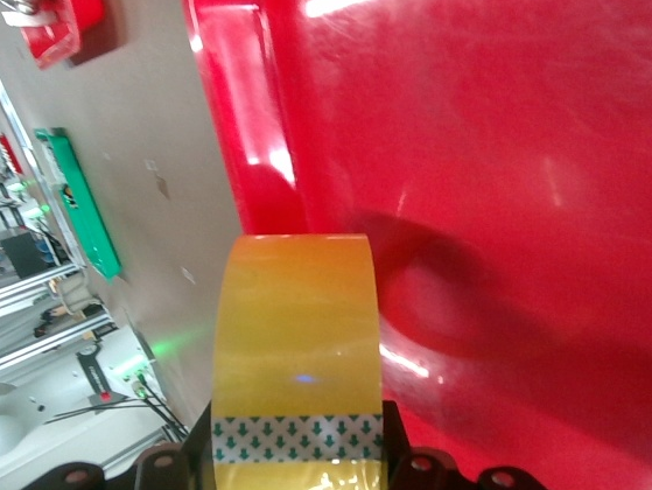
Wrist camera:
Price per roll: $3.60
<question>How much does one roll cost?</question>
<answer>$3.60 per roll</answer>
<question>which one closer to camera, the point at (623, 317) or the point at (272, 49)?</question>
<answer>Weighing the point at (623, 317) against the point at (272, 49) for camera distance, the nearer is the point at (623, 317).</answer>
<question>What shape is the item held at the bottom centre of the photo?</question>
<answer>It is round like a wheel, with a wide, smoothly curved outer face.</answer>
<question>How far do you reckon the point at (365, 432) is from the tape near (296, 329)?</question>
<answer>The point at (365, 432) and the tape near (296, 329) are 0.035m apart.</answer>
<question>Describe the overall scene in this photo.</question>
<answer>A yellow roll of tape is held by a dark gripper in front of a large, glossy red surface. On the left, a plain brownish-grey surface stretches back to a green container, with metal framing and white equipment with cables beyond it. The whole view looks tilted.</answer>
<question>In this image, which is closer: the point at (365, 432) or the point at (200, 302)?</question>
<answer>Depth-wise, of the point at (365, 432) and the point at (200, 302), the nearer is the point at (365, 432).</answer>
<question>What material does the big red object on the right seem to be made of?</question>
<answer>It seems to be made of shiny plastic.</answer>
